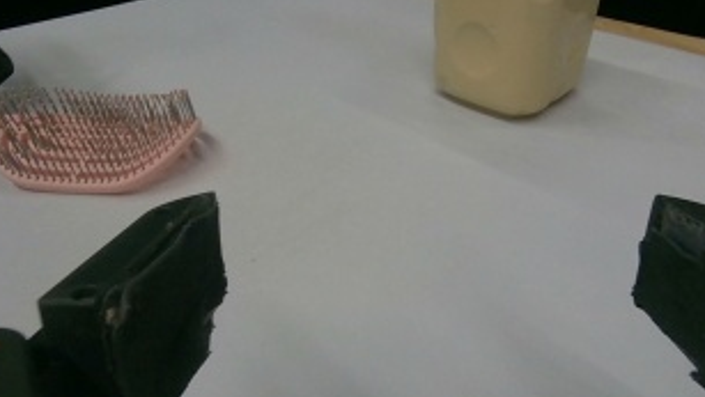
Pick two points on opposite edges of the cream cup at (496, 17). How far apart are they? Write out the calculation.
Physical size ≈ 9.7 cm
Endpoints: (435, 17), (595, 17)
Apparent size = 595 - 435 = 160 px
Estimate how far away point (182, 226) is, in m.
0.079
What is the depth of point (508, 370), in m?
0.176
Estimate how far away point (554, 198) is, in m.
0.253
